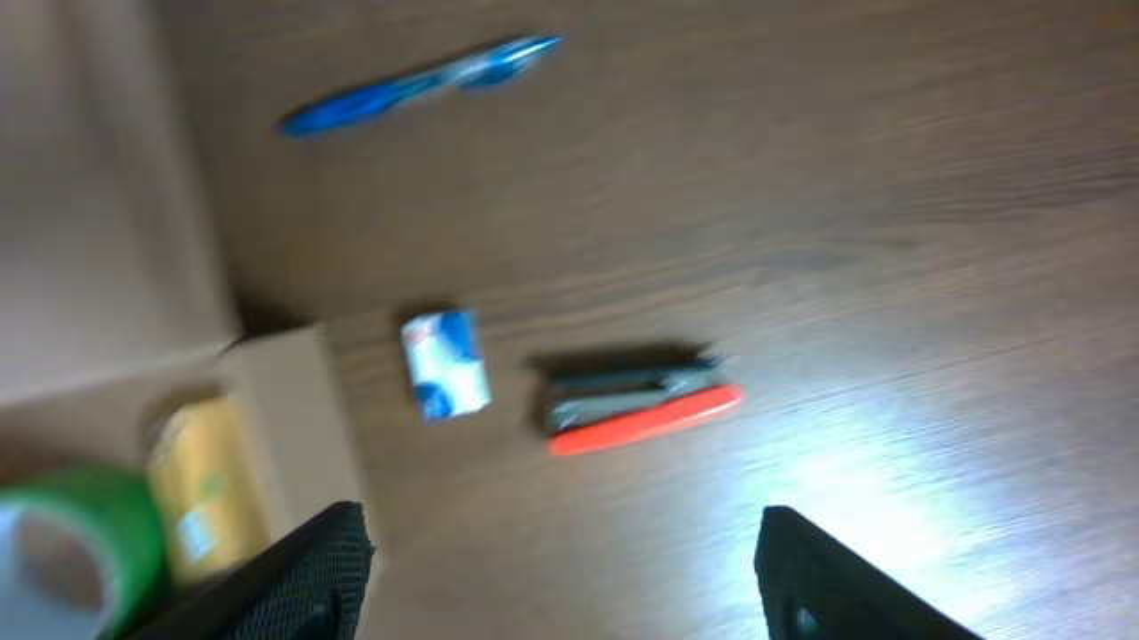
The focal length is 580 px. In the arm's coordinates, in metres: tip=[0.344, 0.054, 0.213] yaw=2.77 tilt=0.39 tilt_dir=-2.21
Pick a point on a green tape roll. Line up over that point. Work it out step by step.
Green tape roll: at (80, 527)
Spot straight below the gripper: (522, 359)
Gap right in the picture: about -0.196 m
Gap up in the picture: about -0.067 m
Picture right, in the arm's axes = (cos(yaw), sin(yaw)) = (cos(2.77), sin(2.77)) = (-0.932, 0.363)
Picture up, in the arm's axes = (-sin(yaw), cos(yaw)) = (-0.363, -0.932)
Move = gap right * picture right + gap up * picture up = -0.196 * (-0.932, 0.363) + (-0.067) * (-0.363, -0.932) = (0.207, -0.009) m
Goal = tip + move = (0.344, 0.054) + (0.207, -0.009) = (0.551, 0.045) m
Length of the move = sqrt(0.207^2 + (-0.009)^2) = 0.207 m
Lined up before the move (within 0.02 m)? 0.207 >= 0.02, so no
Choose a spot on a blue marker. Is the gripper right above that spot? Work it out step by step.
Blue marker: at (488, 68)
Spot straight below the gripper: (522, 359)
Gap right in the picture: about -0.018 m
Gap up in the picture: about 0.153 m
Picture right, in the arm's axes = (cos(yaw), sin(yaw)) = (cos(2.77), sin(2.77)) = (-0.932, 0.363)
Picture up, in the arm's axes = (-sin(yaw), cos(yaw)) = (-0.363, -0.932)
Move = gap right * picture right + gap up * picture up = -0.018 * (-0.932, 0.363) + 0.153 * (-0.363, -0.932) = (-0.039, -0.149) m
Goal = tip + move = (0.344, 0.054) + (-0.039, -0.149) = (0.305, -0.095) m
Length of the move = sqrt((-0.039)^2 + (-0.149)^2) = 0.154 m
Lined up (within 0.02 m)? 0.154 >= 0.02, so no
